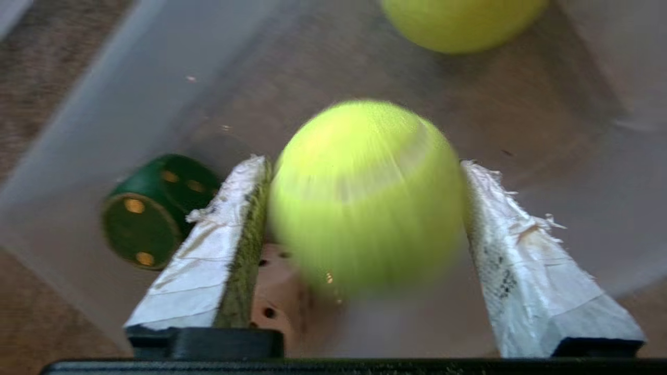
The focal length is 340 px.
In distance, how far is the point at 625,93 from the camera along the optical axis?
6.70 inches

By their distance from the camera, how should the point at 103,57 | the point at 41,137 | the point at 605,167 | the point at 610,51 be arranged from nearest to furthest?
1. the point at 610,51
2. the point at 605,167
3. the point at 103,57
4. the point at 41,137

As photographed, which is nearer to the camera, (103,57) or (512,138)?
(512,138)

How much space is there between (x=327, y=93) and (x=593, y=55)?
0.455ft

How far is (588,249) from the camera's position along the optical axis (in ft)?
0.662

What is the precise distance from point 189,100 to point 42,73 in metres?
0.110

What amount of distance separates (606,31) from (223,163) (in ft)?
0.736

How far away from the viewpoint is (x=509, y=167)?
0.193m

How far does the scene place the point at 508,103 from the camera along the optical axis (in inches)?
7.20

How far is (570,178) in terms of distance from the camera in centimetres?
19.0

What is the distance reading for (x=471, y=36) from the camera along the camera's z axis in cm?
13.9

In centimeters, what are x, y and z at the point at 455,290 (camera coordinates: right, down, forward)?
(8.1, 6.8, 22.4)

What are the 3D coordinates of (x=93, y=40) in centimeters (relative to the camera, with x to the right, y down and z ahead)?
(-15.7, -9.7, 21.6)

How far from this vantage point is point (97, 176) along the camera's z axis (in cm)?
24.7

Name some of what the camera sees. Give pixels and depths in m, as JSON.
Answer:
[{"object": "resting ball", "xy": [461, 23], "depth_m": 0.133}, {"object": "tan die", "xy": [276, 297], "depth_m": 0.189}, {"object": "green die", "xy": [148, 209], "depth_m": 0.173}, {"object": "box", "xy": [78, 120], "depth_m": 0.235}]

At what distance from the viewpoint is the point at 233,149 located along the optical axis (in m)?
0.219

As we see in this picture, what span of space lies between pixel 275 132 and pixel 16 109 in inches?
7.85

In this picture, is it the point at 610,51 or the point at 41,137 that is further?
the point at 41,137
